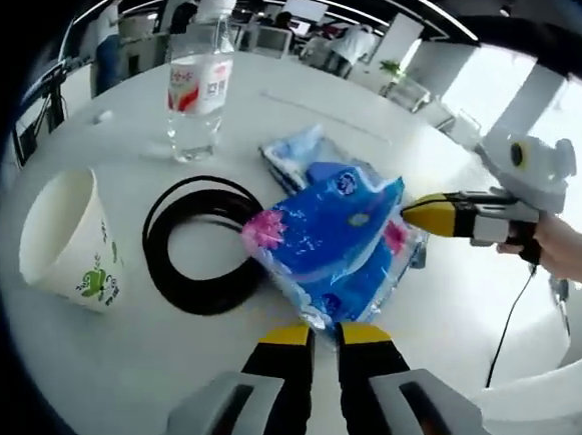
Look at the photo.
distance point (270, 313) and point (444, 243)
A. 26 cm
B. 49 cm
A

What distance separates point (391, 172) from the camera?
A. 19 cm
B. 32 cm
B

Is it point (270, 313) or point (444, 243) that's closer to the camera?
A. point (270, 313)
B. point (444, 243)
A

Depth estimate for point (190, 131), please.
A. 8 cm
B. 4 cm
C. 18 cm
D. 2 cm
C

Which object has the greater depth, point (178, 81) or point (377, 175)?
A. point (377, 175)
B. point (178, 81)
A

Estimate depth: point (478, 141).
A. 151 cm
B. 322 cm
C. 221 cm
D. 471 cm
A

